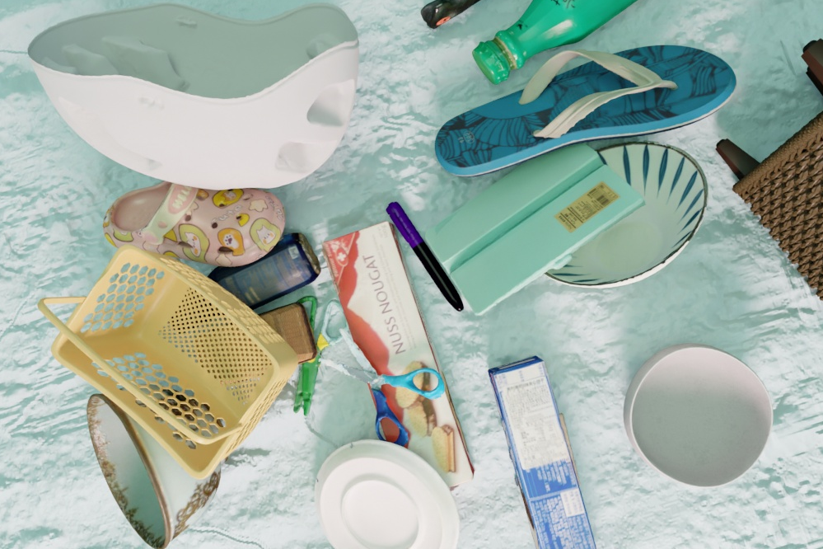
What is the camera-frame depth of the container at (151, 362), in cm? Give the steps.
Edges: (41, 299), (225, 458)
Physical size parallel to the image plane ≈ 21.0 cm
Size in pixels = √((225 − 41)² + (458 − 299)²) = 243 px
Focal length ≈ 760 px
Distance = focal length × physical size ÷ size in pixels = 760 × 21.0 ÷ 243 = 65.7 cm
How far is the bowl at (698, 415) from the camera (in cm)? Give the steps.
Edges: (623, 415), (772, 415)
Physical size parallel to the image plane ≈ 14.5 cm
Size in pixels = 772 − 623 = 149 px
Distance = focal length × physical size ÷ size in pixels = 760 × 14.5 ÷ 149 = 74.0 cm
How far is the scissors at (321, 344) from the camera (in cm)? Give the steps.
Edges: (332, 297), (305, 415)
Physical size parallel to the image plane ≈ 12.5 cm
Size in pixels = √((332 − 305)² + (415 − 297)²) = 121 px
Distance = focal length × physical size ÷ size in pixels = 760 × 12.5 ÷ 121 = 78.5 cm
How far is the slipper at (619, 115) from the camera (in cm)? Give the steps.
Edges: (435, 141), (734, 71)
Physical size parallel to the image plane ≈ 29.7 cm
Size in pixels = √((734 − 435)² + (141 − 71)²) = 307 px
Distance = focal length × physical size ÷ size in pixels = 760 × 29.7 ÷ 307 = 73.5 cm
